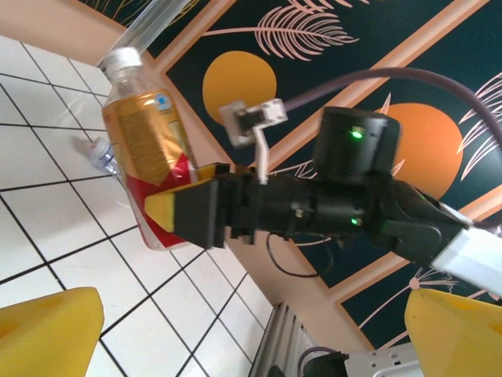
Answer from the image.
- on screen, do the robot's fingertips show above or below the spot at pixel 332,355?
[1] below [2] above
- 2
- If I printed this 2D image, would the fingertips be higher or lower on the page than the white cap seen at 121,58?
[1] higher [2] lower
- 2
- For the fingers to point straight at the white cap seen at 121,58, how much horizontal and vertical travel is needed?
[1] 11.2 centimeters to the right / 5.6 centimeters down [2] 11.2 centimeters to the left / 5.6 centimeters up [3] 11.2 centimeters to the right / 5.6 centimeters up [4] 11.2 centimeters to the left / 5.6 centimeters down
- 2
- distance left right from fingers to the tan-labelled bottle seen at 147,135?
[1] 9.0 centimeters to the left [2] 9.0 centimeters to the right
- 1
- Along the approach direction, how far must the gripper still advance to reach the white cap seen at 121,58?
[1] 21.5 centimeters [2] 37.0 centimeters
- 1
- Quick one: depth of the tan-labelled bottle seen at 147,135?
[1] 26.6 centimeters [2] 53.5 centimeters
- 1
